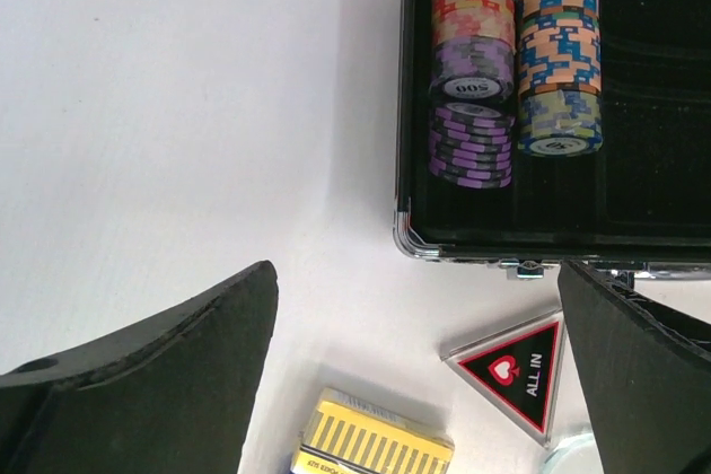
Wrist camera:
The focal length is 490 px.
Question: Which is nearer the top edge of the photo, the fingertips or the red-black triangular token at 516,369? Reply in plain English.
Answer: The fingertips are nearer the top of the photo than the red-black triangular token at 516,369.

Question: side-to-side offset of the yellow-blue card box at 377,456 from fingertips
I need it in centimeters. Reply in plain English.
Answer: The left/right gap between the gripper fingers and the yellow-blue card box at 377,456 measures 1.9 cm to the left.

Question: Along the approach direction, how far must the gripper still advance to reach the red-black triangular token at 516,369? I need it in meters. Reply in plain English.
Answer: Along the gripper's pointing direction, the red-black triangular token at 516,369 lies ahead of the fingertips by 0.014 m.

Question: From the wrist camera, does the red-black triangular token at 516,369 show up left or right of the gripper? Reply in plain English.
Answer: Relative to the gripper, the red-black triangular token at 516,369 is on the right.

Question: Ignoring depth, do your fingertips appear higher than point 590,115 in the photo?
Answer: No.

